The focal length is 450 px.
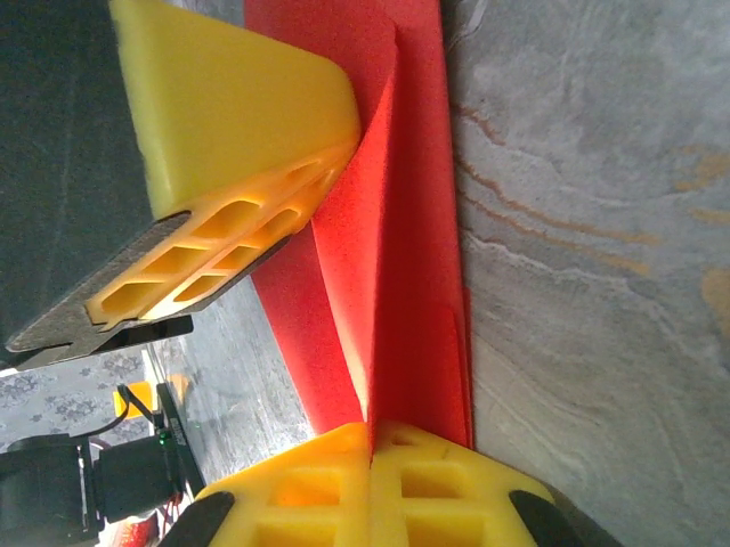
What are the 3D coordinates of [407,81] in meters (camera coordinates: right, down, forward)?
(0.007, -0.034, 0.078)

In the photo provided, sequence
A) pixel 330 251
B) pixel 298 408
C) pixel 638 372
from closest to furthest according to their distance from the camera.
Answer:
pixel 638 372 < pixel 330 251 < pixel 298 408

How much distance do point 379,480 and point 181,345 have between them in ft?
1.072

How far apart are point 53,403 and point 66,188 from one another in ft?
2.359

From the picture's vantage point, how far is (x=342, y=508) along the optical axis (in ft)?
0.196

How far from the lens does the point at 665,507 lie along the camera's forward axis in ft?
0.174

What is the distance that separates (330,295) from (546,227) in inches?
2.17

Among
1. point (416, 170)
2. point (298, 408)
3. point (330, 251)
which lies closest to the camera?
point (416, 170)

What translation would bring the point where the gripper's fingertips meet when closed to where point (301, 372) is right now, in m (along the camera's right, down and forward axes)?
(-0.020, -0.007, 0.037)

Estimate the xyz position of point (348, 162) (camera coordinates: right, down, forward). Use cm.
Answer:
(-0.4, -2.3, 9.0)

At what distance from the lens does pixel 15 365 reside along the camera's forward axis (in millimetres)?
77

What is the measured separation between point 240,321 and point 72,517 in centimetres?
26.7

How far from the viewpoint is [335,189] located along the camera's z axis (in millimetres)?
96

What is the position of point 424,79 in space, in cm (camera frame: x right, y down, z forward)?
(1.0, -3.3, 7.6)

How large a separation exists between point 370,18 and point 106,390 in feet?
2.405

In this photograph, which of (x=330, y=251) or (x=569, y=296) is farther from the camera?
(x=330, y=251)

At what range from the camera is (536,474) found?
0.226 ft

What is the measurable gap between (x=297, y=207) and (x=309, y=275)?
0.096 ft

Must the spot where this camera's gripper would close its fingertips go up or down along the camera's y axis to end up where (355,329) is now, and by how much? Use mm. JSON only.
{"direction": "up", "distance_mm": 23}

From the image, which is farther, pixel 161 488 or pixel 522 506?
pixel 161 488

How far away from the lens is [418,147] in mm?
79

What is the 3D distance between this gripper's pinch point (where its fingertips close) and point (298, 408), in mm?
65

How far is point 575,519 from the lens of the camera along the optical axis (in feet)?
0.209

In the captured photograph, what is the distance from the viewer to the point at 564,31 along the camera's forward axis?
5.7cm

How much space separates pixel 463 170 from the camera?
0.075 metres

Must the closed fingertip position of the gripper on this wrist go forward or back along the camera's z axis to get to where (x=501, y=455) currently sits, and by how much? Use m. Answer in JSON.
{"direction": "back", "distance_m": 0.018}
